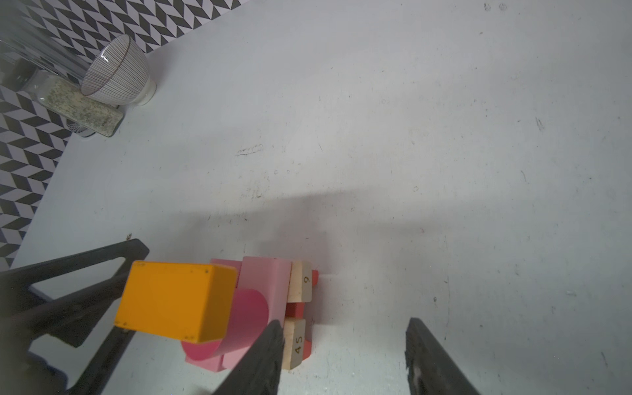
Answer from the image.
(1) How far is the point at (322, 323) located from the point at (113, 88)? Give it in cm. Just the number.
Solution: 45.0
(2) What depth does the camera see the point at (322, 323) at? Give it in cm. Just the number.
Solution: 17.1
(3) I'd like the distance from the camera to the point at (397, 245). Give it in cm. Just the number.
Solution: 16.8
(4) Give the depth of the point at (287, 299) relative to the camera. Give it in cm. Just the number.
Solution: 14.0
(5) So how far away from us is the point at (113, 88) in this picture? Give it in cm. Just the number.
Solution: 33.5
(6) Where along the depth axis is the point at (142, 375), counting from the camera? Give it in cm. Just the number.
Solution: 21.7
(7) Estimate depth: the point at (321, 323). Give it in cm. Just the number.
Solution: 17.1
